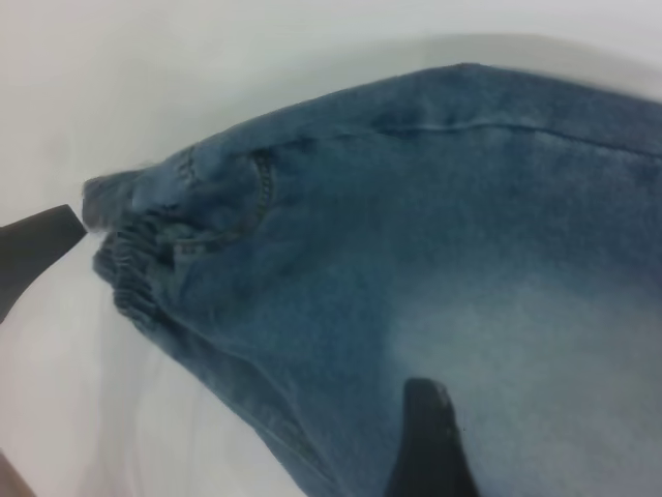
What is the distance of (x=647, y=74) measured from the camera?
0.262m

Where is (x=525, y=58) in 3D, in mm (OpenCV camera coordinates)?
(94, -92, 297)

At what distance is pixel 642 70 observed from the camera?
0.864ft

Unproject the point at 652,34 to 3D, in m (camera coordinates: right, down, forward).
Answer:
(0.135, -0.091, 0.261)

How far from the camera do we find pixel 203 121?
1.395ft

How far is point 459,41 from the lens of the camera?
32.1 cm

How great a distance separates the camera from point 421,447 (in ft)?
0.318

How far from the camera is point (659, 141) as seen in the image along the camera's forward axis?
0.828 ft

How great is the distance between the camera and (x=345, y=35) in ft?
1.199

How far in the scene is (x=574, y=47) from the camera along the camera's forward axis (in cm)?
28.2

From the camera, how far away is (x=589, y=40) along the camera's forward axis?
278 millimetres

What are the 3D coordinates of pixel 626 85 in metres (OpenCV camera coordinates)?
(0.127, -0.071, 0.268)
